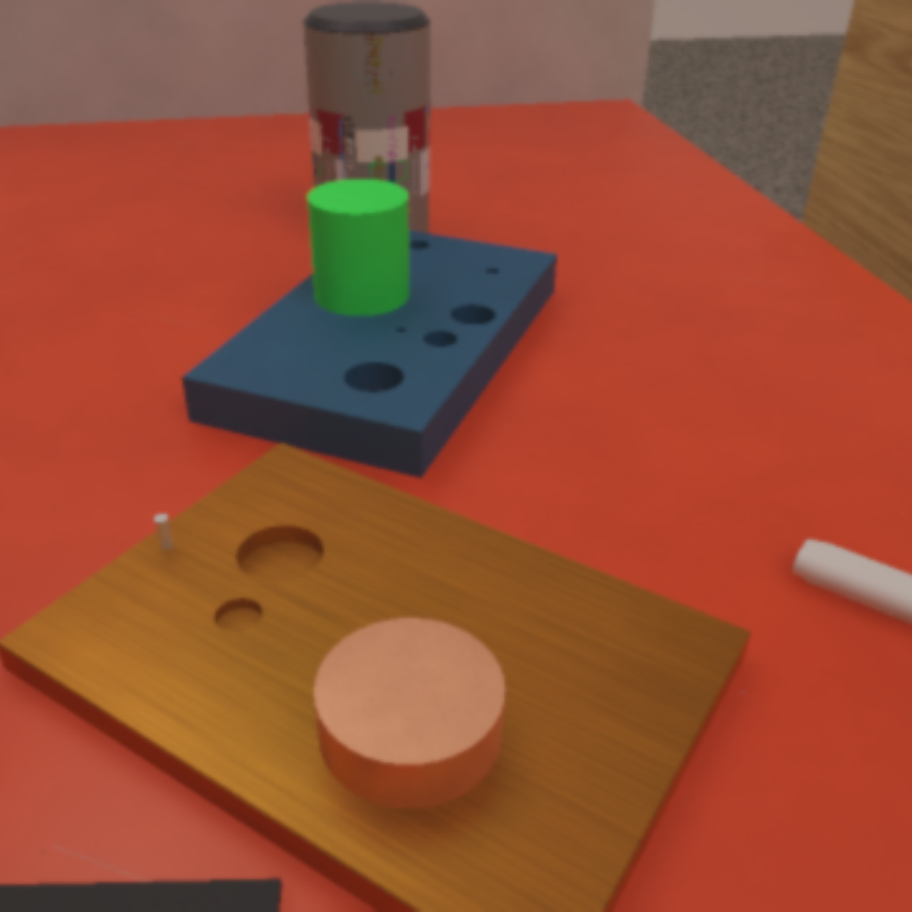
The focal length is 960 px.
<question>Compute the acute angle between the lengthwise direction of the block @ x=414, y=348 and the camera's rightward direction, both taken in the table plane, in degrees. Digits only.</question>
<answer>69</answer>
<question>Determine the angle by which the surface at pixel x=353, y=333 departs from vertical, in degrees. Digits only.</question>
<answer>90</answer>
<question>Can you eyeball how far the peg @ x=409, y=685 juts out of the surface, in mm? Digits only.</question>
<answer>17</answer>
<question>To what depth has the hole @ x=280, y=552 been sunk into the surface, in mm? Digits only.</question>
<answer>7</answer>
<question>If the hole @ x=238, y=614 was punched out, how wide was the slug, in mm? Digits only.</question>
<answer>14</answer>
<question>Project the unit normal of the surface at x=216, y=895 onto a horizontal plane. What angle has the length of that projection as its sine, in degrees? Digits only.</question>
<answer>0</answer>
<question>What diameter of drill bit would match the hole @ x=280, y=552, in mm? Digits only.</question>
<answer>28</answer>
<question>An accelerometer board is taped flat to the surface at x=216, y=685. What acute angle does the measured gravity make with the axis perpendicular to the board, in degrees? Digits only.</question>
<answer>0</answer>
